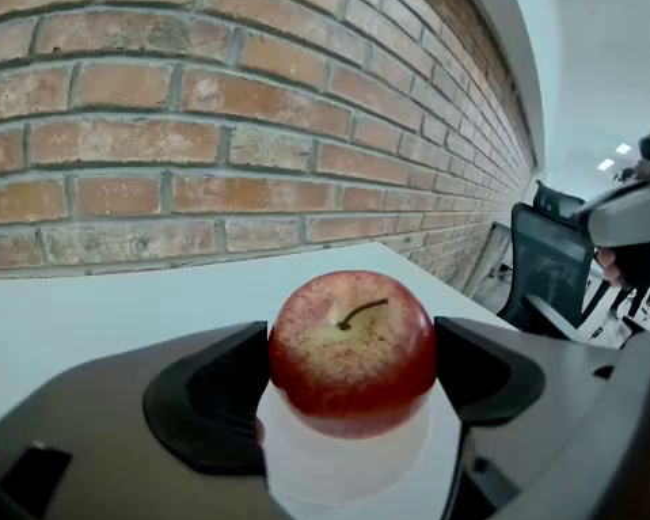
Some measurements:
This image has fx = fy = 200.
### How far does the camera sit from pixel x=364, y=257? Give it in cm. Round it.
37

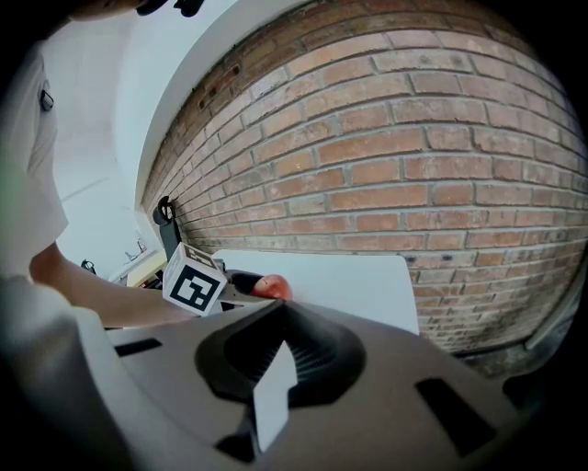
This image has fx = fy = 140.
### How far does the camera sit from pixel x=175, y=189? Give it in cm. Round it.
67

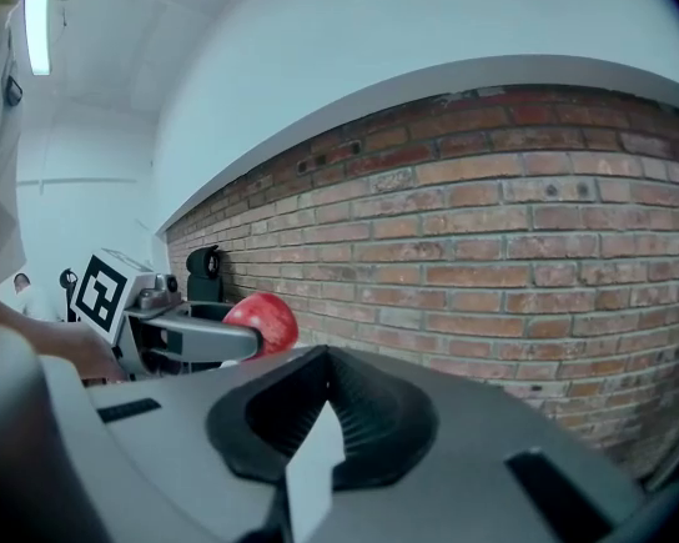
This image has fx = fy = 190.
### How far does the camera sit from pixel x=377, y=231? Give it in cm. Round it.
46

